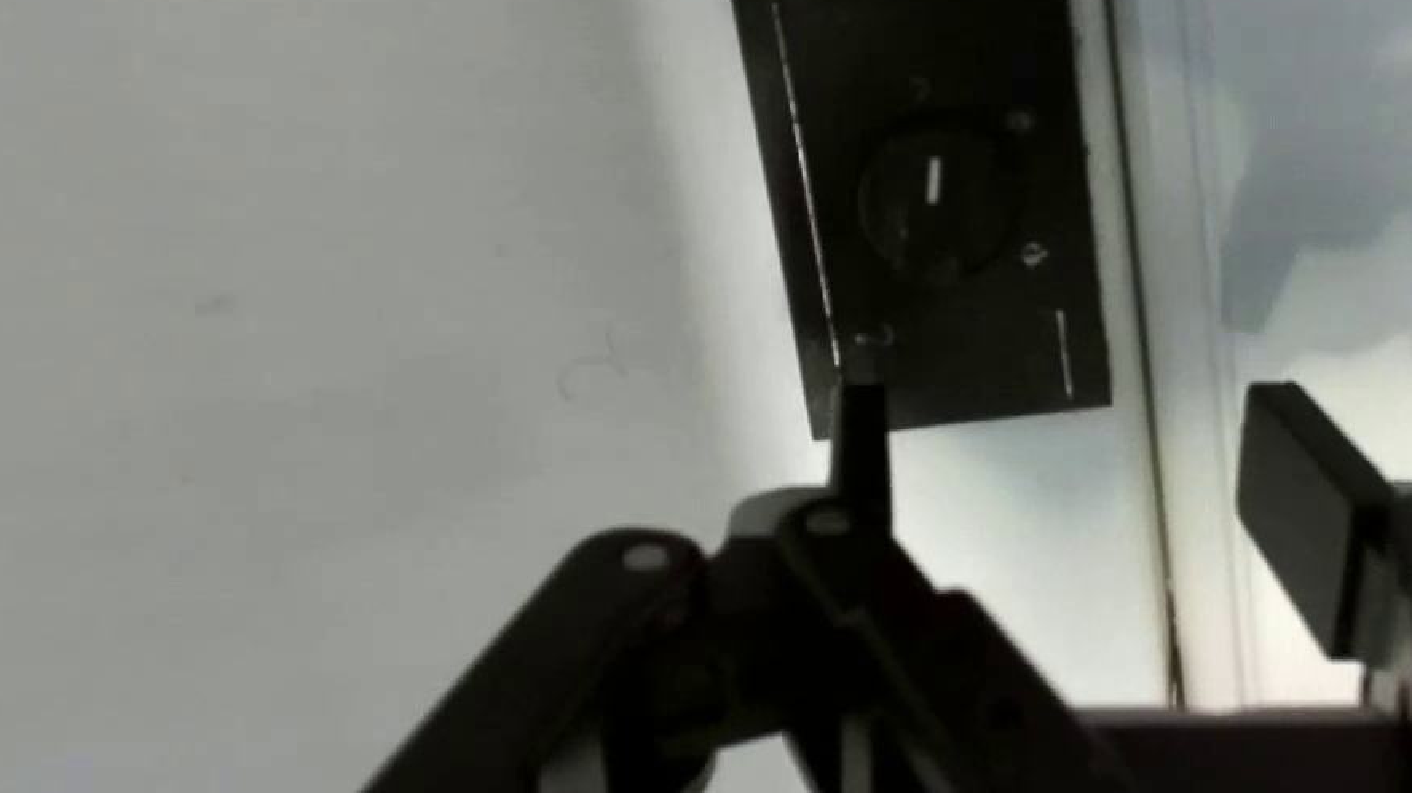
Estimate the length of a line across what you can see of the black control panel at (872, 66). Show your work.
Physical size ≈ 4.9 cm
Edges: (748, 80), (1072, 45)
Size in pixels = √((1072 - 748)² + (80 - 45)²) = 326 px
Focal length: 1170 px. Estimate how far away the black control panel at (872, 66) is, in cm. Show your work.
Depth = focal length · physical size / size in pixels = 1170 · 4.9 / 326 = 17.6 cm
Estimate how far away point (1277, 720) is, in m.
0.097
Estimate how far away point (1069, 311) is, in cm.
18.5
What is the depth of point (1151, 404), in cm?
19.8
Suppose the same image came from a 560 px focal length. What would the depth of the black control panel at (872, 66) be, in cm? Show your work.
Depth = focal length · physical size / size in pixels = 560 · 4.9 / 326 = 8.4 cm
